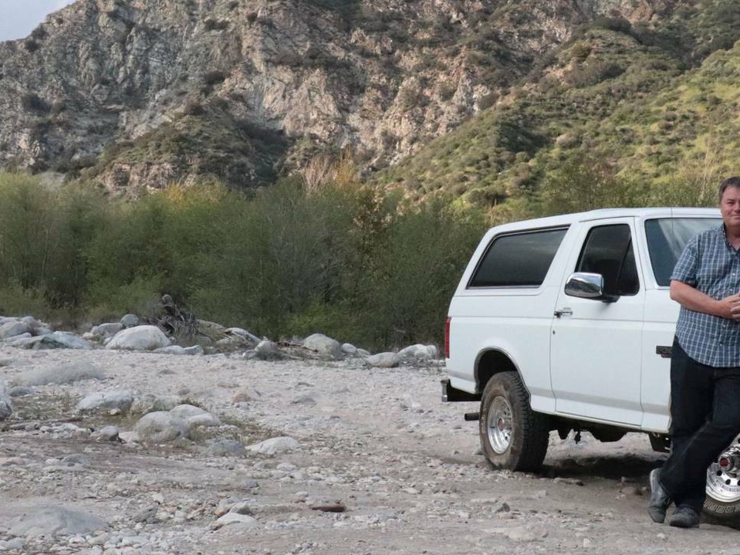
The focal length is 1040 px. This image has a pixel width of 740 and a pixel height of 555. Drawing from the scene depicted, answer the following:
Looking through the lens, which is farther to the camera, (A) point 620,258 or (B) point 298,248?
(B) point 298,248

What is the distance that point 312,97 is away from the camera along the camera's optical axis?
7988 centimetres

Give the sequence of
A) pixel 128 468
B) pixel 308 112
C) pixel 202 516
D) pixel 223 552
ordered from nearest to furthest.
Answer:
pixel 223 552 → pixel 202 516 → pixel 128 468 → pixel 308 112

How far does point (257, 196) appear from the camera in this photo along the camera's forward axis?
1393 inches

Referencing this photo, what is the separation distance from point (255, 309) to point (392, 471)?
77.5 ft

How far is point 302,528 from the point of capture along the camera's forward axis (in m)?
6.23

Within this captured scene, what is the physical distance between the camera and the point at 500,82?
236 ft

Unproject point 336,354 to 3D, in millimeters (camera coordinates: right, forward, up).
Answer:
(-822, 26670, -1943)

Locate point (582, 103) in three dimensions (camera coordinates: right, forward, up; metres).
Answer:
(12.37, 59.26, 10.20)

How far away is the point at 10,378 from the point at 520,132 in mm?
44677

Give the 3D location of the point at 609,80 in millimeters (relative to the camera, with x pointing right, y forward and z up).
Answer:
(14419, 60820, 11865)

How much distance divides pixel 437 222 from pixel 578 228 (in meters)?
25.1

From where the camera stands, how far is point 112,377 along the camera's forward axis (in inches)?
668

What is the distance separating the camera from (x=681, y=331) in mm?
6038

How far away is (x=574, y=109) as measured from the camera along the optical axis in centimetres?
5879

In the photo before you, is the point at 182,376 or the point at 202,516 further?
the point at 182,376

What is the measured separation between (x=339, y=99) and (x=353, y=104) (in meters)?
1.05

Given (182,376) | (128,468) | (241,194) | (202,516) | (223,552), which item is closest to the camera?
(223,552)

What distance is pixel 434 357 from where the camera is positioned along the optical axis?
25.2m

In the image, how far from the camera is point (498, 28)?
77.5 metres

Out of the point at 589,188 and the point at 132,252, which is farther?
the point at 132,252

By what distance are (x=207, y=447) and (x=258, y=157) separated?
6528 centimetres

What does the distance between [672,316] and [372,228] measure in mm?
27801
